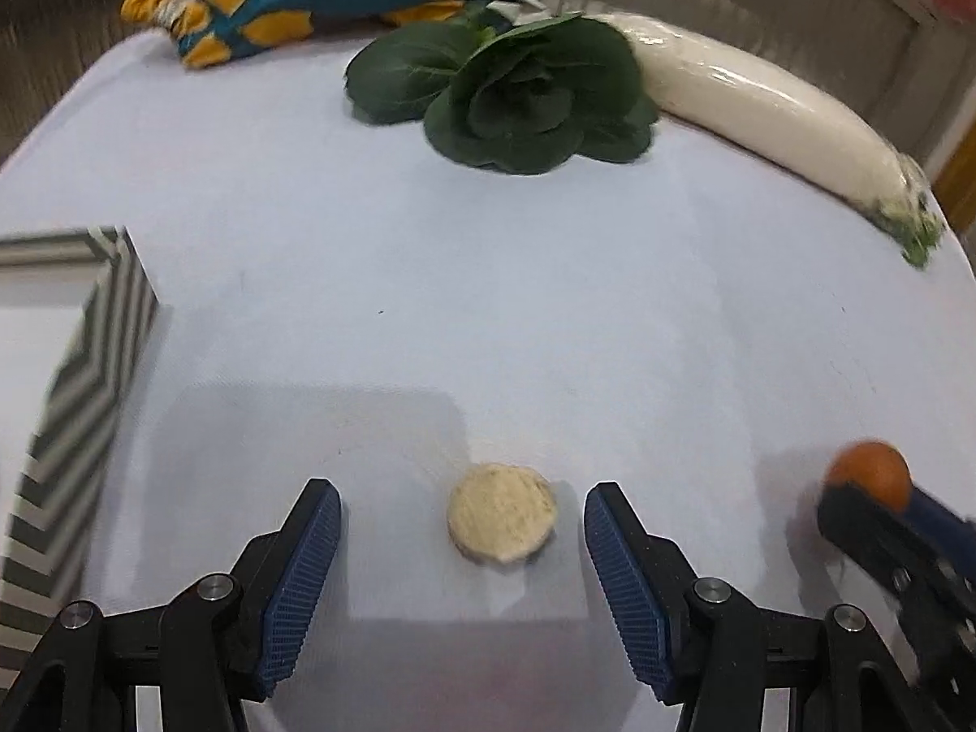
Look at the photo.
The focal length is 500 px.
The pale round slice: how wide in centimetres?
=> 2.7 centimeters.
Please give distance of the pale round slice at (500, 514) from the striped box at (84, 378). Measure in centimetres.
=> 11.6 centimeters.
